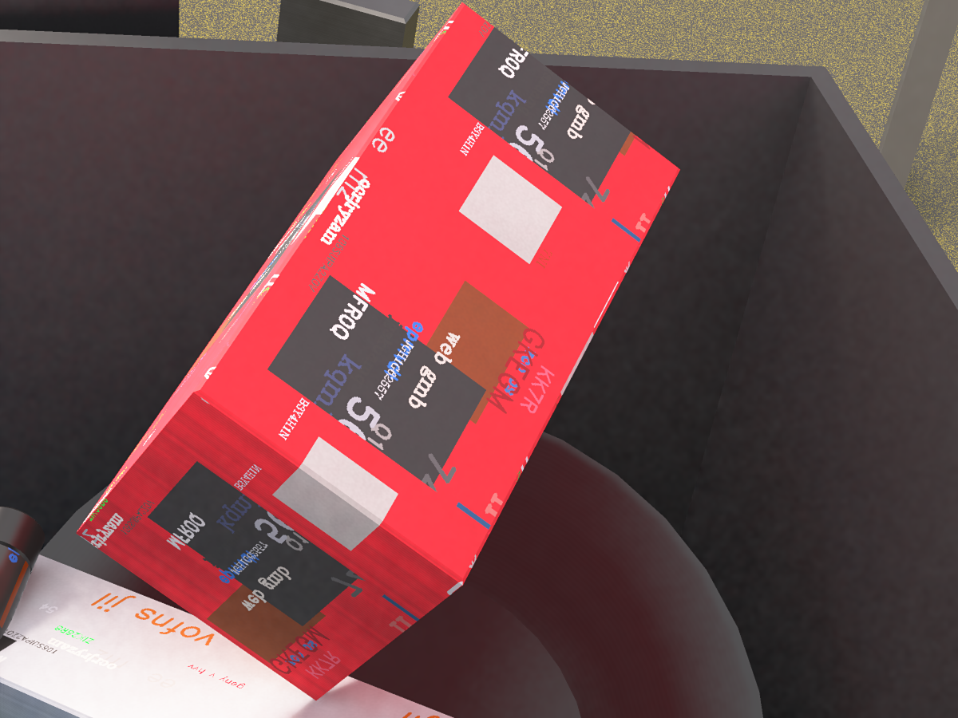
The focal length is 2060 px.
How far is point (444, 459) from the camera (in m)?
0.42
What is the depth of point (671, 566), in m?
0.55
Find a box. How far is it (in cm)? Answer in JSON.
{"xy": [389, 364], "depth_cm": 42.1}
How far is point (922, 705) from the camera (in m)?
0.51
